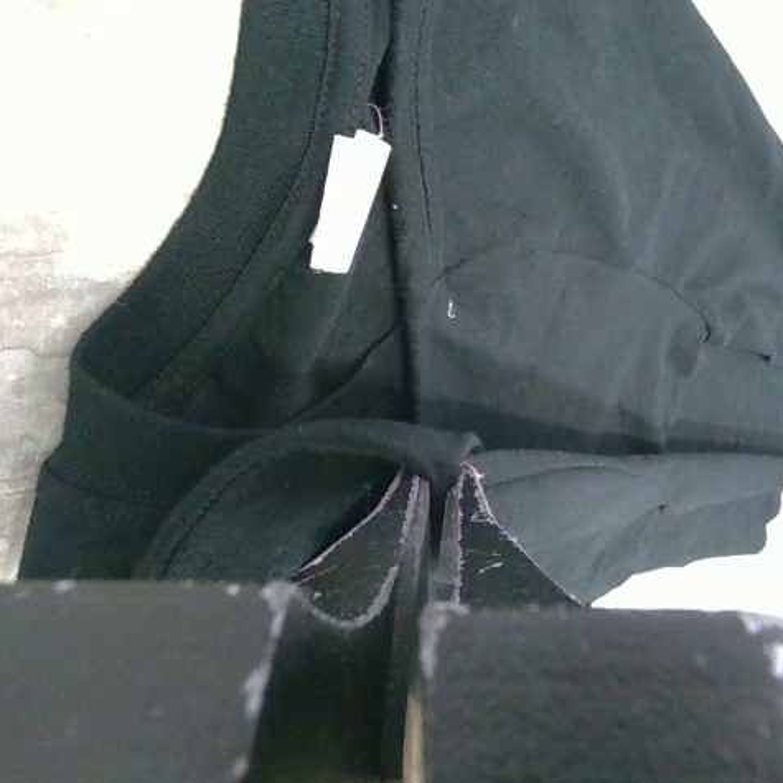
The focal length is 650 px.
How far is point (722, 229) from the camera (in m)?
0.330
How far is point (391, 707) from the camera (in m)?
0.060
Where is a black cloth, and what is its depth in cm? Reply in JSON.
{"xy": [595, 287], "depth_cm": 26.5}
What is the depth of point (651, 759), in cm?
2.9
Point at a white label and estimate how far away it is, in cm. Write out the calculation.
Location: (358, 157)
Opposite edges: (332, 272), (365, 130)
Size in pixels = √((365 - 332)² + (272 - 130)²) = 146 px
Actual size ≈ 3.5 cm
Depth = focal length · actual size / size in pixels = 650 · 3.5 / 146 = 15.6 cm
